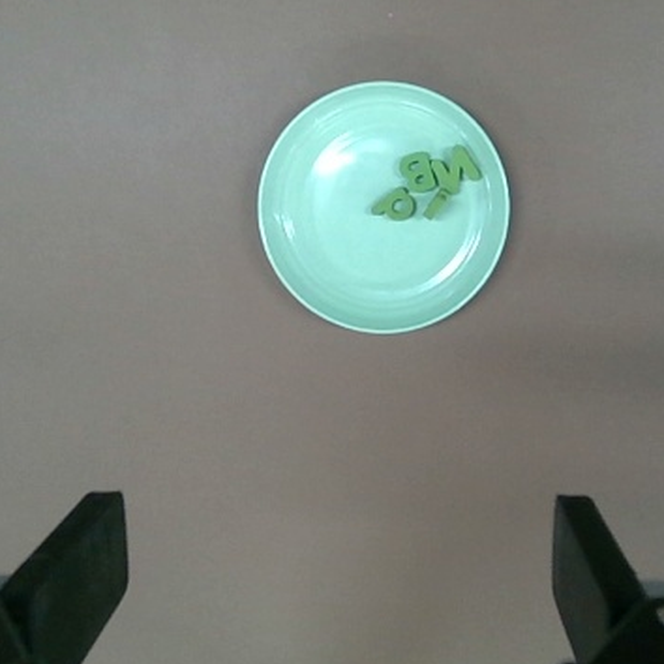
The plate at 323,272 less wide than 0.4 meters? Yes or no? yes
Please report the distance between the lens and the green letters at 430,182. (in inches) 23.1
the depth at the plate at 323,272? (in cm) 60.3
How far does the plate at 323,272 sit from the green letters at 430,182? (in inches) 4.5
